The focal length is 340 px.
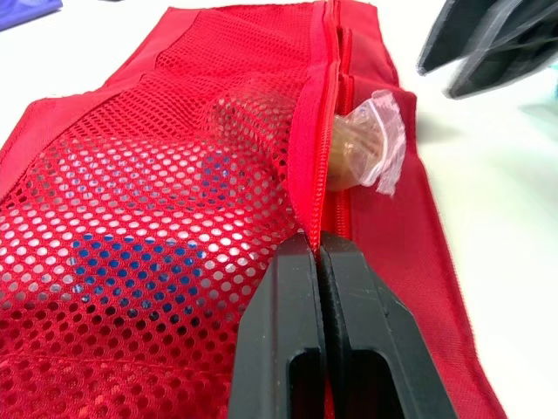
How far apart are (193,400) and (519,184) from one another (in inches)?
5.66

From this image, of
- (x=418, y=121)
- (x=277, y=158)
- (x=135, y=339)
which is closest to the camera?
(x=135, y=339)

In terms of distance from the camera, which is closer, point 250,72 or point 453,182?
point 453,182

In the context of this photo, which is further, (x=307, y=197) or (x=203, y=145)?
(x=203, y=145)

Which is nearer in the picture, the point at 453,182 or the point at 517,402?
the point at 517,402

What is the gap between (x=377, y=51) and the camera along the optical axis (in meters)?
0.209

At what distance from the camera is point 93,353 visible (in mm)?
87

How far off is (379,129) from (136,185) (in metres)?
0.094

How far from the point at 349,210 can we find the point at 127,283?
7.7 cm

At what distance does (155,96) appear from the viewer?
0.547ft

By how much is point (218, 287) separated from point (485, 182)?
0.116 metres

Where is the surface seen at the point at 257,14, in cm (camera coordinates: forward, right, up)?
(24.9, -1.8, 14.6)

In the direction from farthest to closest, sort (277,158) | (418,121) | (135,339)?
1. (418,121)
2. (277,158)
3. (135,339)

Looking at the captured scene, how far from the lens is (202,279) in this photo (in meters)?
0.097

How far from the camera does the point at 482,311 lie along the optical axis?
0.106m

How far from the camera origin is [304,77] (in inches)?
6.88

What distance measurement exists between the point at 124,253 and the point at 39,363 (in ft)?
0.111

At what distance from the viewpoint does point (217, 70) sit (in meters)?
0.192

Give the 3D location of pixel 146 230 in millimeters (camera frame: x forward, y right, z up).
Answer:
(109, -43, -5)

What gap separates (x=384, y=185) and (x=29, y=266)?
12.1 centimetres

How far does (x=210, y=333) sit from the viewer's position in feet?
0.297

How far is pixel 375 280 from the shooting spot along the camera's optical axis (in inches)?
2.71

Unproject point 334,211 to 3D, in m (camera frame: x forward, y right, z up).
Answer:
(0.123, 0.019, 0.000)
